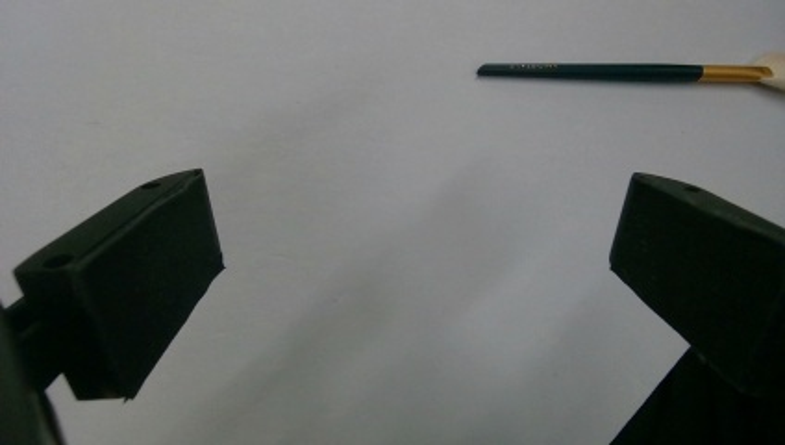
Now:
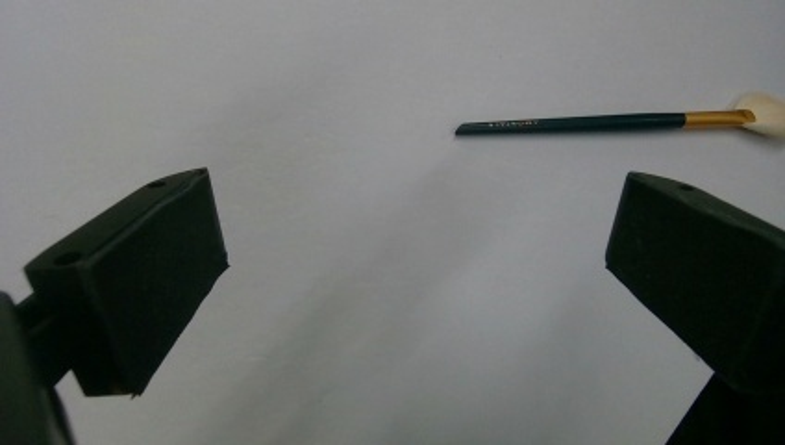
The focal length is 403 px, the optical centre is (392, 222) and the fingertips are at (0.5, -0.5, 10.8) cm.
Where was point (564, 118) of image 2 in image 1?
[584, 64]
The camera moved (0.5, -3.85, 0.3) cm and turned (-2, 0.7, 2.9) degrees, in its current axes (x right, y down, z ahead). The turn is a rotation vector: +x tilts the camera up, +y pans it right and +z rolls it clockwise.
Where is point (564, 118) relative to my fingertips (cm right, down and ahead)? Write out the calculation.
Same point in image 1: (584, 64)
Lens distortion: small
Without the rotation = (584, 64) rotated by (2, -0.7, -2.9) degrees = (572, 39)
Parallax in y = 39 − 118 = -79 px
Pixels from centre = 39 − 222 = -183 px
Depth = (focal length × move down − pixels from centre × move ahead) ÷ parallax = (403 × (-3.85) − (-183) × 0.3) ÷ (-79) = (-1551.55 − (-54.9)) ÷ (-79) = -1496.65 ÷ (-79) = 18.9 cm
Right of the camera = (x − centre x) × depth ÷ focal length = (564 − 392) × 18.9 ÷ 403 = 8.1 cm
Down from the camera = (y − centre y) × depth ÷ focal length = (118 − 222) × 18.9 ÷ 403 = -4.9 cm
Offset = (right, down, depth) − fingertips = (8.1, -4.9, 18.9) − (0.5, -0.5, 10.8) = (7.6, -4.4, 8.1) cm
Between the fingers? no
